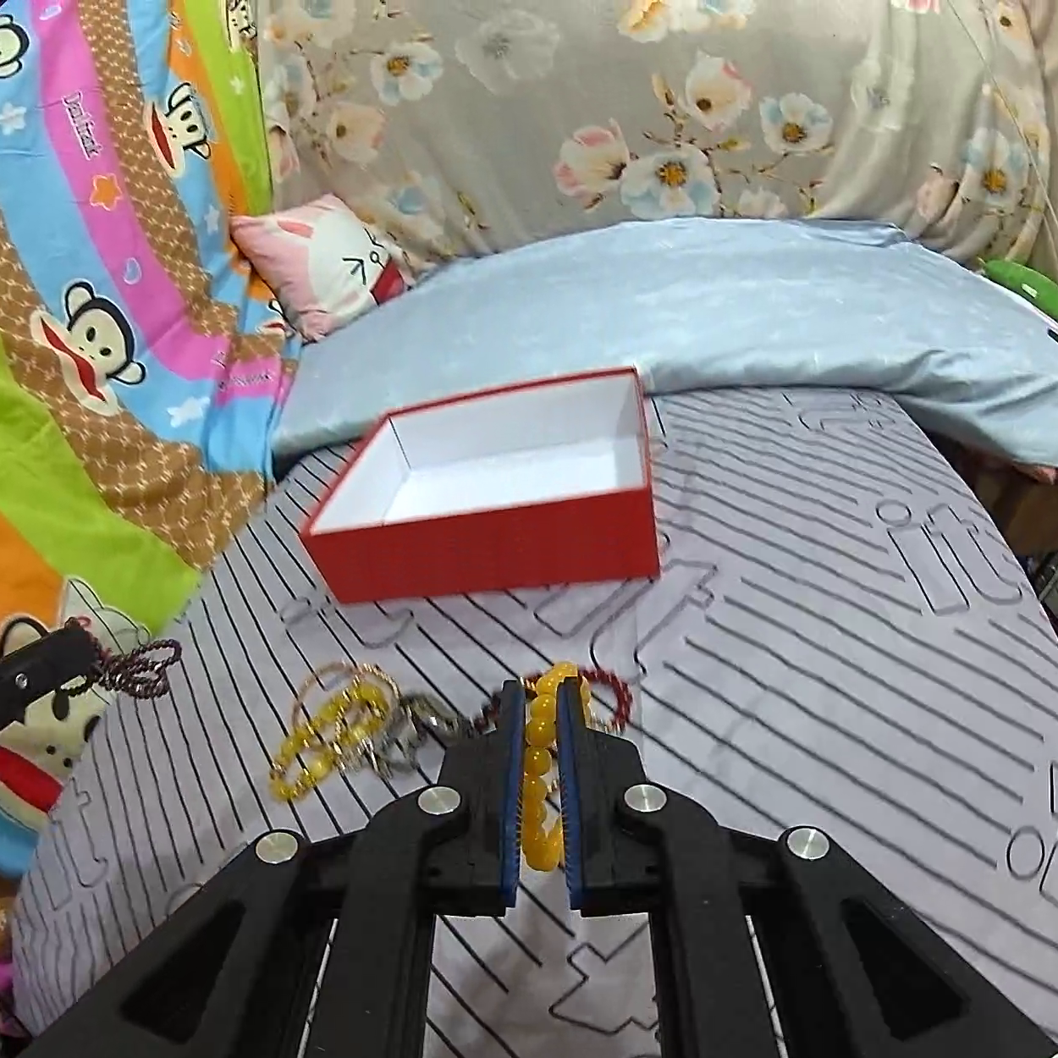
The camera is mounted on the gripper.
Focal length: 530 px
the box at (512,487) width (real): 25.4 cm
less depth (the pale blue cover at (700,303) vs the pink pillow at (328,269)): the pale blue cover
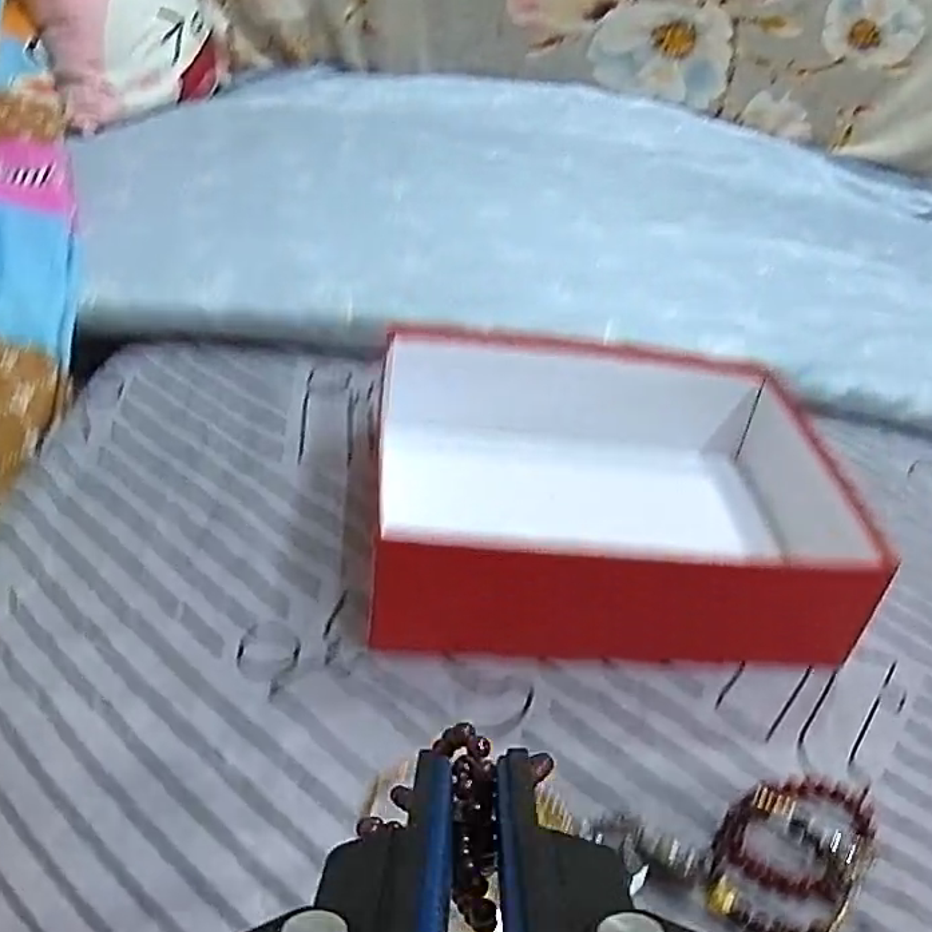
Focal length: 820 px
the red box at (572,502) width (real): 25.1 cm
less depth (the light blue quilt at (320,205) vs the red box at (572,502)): the red box
